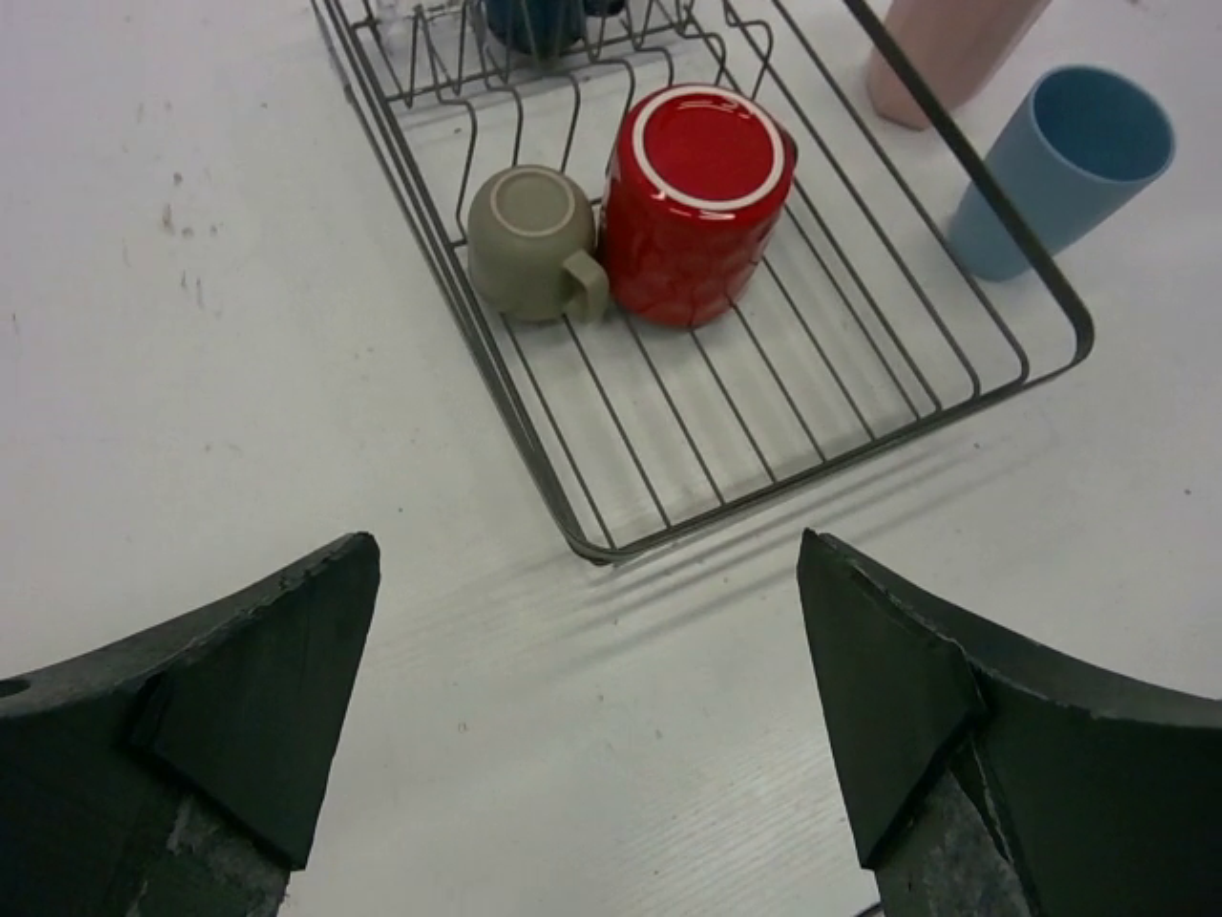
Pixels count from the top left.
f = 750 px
open gripper how much for the red mug? I need it in inches. Just the number.

3.1

Could you tell me how long the red mug is in the real world? I need it in inches. Just the number.

4.5

Nearer to camera: the light blue cup, or the red mug?

red mug

